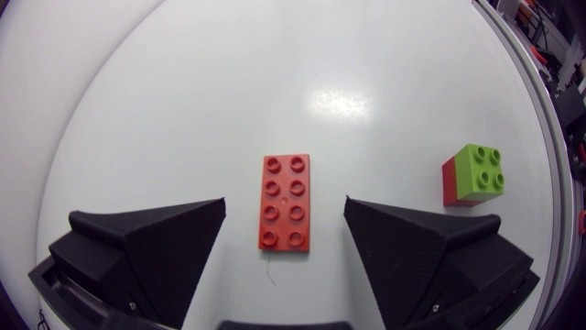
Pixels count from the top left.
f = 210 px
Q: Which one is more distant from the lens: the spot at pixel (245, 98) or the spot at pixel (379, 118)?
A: the spot at pixel (245, 98)
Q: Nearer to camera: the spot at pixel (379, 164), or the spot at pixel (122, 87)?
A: the spot at pixel (379, 164)
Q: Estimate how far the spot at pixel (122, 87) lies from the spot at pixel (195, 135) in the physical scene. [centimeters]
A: 22.4 centimeters
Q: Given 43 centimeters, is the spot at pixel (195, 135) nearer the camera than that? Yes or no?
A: yes
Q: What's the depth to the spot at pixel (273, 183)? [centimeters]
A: 13.2 centimeters
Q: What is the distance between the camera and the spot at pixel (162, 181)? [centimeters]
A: 16.2 centimeters
